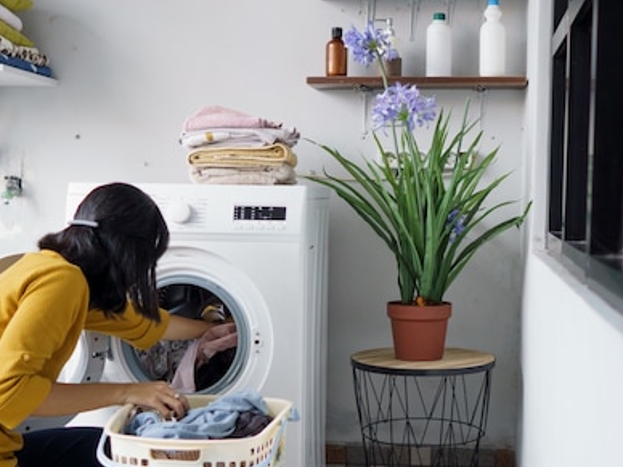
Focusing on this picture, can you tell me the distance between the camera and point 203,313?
118 inches

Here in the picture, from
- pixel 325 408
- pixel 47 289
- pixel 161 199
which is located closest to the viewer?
pixel 47 289

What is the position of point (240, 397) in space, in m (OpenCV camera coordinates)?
(-0.15, 0.36, 2.19)

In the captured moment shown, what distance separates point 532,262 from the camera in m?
2.77

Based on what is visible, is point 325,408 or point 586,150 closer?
point 586,150

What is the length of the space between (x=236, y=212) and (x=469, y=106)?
971mm

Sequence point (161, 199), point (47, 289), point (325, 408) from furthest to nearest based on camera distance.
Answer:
point (325, 408)
point (161, 199)
point (47, 289)

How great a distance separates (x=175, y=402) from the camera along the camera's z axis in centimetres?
221

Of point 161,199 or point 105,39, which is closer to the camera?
point 161,199

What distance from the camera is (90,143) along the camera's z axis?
11.7 feet

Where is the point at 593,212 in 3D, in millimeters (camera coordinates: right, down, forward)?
(441, -33, 1559)

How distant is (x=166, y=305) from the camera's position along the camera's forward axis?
3.04m

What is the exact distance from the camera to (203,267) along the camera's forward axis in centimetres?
284

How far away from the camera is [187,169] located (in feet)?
11.5

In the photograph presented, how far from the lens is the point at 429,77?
10.6 ft

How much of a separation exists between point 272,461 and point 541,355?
2.26 ft

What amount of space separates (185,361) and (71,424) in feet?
1.18

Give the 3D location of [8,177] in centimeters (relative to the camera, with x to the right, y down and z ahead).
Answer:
(-105, -19, 358)

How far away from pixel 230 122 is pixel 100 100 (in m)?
0.78

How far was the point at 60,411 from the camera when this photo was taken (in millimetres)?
2169

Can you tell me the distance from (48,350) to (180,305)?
988mm

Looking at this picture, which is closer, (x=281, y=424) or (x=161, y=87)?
(x=281, y=424)

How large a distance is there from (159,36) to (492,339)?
1.54 meters
